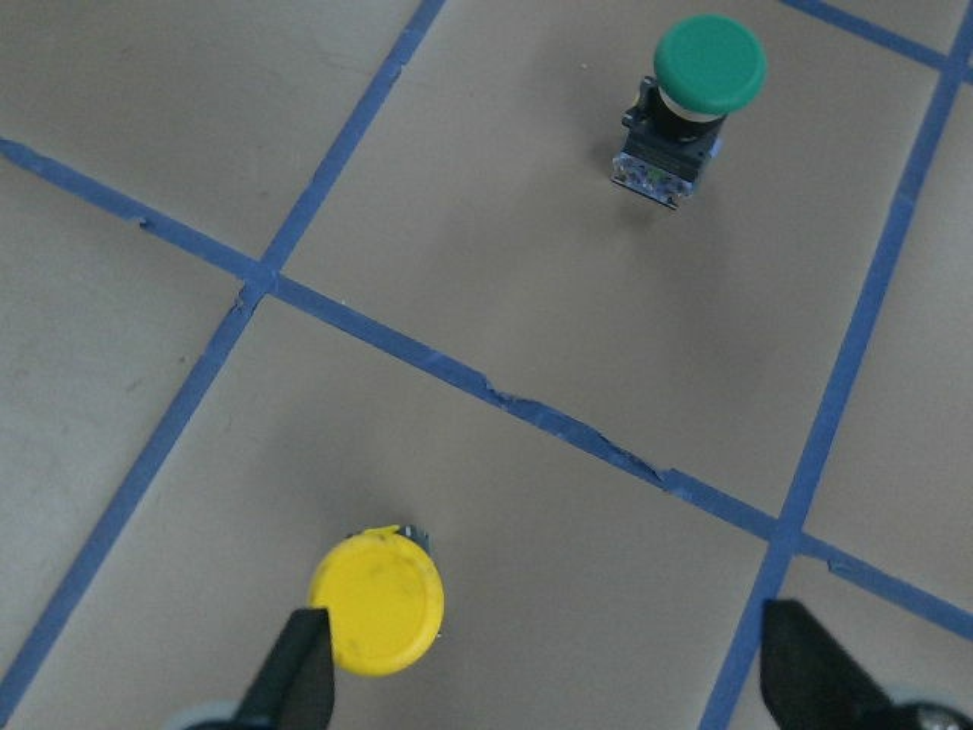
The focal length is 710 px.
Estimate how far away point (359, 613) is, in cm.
19.9
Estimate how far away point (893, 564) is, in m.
0.278
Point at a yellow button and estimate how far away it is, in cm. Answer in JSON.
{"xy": [376, 584], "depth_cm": 20.1}
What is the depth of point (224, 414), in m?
0.288
